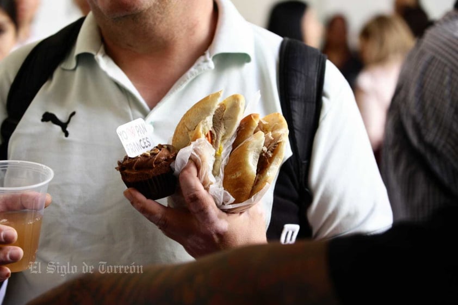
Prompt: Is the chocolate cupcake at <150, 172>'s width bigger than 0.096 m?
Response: no

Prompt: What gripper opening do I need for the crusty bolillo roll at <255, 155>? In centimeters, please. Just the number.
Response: 7

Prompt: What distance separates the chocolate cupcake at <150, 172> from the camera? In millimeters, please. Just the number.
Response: 1045

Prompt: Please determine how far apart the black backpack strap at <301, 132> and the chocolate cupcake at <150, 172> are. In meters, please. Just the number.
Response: 0.26

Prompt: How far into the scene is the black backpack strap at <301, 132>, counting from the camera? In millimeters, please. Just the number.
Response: 1188

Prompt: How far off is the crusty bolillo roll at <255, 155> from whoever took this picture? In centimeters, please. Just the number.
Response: 105

